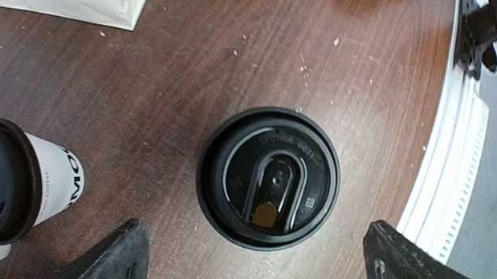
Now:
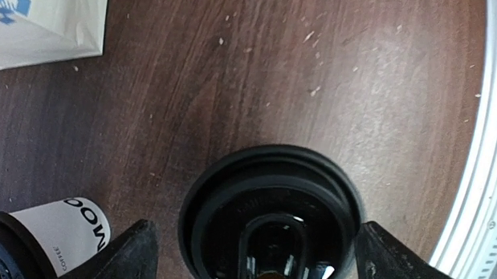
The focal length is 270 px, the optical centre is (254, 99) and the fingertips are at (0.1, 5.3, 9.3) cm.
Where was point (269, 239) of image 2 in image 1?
[275, 173]
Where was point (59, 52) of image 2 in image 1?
[99, 12]
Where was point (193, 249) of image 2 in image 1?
[216, 171]
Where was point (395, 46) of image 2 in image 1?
[365, 94]
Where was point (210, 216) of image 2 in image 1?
[239, 144]
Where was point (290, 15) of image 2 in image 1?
[292, 49]
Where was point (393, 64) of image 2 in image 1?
[361, 106]
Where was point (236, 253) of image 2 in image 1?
[249, 178]
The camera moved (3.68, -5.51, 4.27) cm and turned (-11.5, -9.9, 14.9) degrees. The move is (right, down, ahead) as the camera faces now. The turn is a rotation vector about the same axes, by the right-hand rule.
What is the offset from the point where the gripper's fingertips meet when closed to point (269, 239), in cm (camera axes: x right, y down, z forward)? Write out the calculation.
Match in image 1: (275, 173)
Lens distortion: too large to triangulate
Depth by eye ≈ 10.2 cm
Right of the camera ≈ 0.6 cm
Down from the camera ≈ 5.8 cm
From the fingertips = (right, down, depth) − fingertips = (0.6, 5.8, 10.2) − (0.1, 5.3, 9.3) = (0.5, 0.5, 0.9) cm
Between the fingers? maybe
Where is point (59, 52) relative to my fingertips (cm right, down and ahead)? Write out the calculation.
Match in image 1: (99, 12)
Lens distortion: too large to triangulate
Depth by eye ≈ 19.7 cm
Right of the camera ≈ -17.6 cm
Down from the camera ≈ -4.2 cm
From the fingertips = (right, down, depth) − fingertips = (-17.6, -4.2, 19.7) − (0.1, 5.3, 9.3) = (-17.7, -9.5, 10.4) cm
Between the fingers? no
